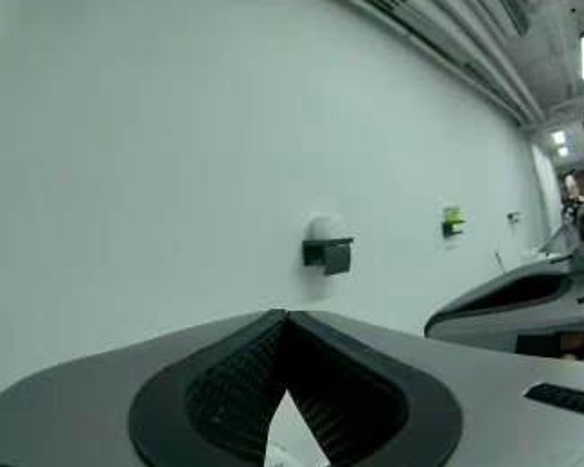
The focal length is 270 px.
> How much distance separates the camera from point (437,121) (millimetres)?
I'd estimate 1675 millimetres.
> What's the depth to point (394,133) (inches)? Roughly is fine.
Roughly 54 inches from the viewpoint.
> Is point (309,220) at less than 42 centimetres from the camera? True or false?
False.
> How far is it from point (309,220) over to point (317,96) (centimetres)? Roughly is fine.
Roughly 54 centimetres.
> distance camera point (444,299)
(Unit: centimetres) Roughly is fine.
Depth: 159 centimetres.
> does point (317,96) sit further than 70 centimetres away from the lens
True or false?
True.
